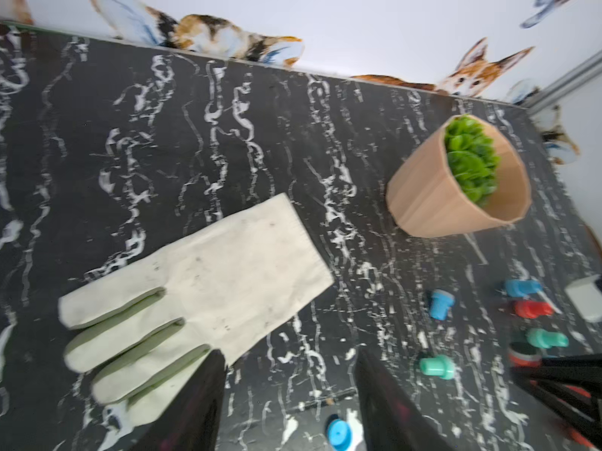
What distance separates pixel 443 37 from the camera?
45.0 centimetres

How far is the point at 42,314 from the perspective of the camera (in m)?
0.223

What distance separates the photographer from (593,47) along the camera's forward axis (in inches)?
21.11

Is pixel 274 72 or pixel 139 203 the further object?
pixel 274 72

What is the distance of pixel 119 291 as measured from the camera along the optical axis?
0.241 m

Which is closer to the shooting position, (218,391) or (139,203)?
(218,391)

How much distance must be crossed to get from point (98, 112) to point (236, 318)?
0.279 metres

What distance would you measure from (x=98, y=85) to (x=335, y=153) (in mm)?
323

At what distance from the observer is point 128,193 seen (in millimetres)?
277

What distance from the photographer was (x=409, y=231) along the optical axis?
1.248 ft

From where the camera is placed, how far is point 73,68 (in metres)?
0.295

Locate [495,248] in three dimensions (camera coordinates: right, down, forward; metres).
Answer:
(0.341, 0.037, 0.454)

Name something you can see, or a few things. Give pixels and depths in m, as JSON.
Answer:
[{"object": "glove", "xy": [214, 274], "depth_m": 0.274}]

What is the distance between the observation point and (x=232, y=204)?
0.314 m

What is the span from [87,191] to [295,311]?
0.258 metres

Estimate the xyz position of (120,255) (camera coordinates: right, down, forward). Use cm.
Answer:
(-18.8, 2.9, 25.7)

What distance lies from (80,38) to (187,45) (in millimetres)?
132

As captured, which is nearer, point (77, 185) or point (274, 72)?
point (77, 185)
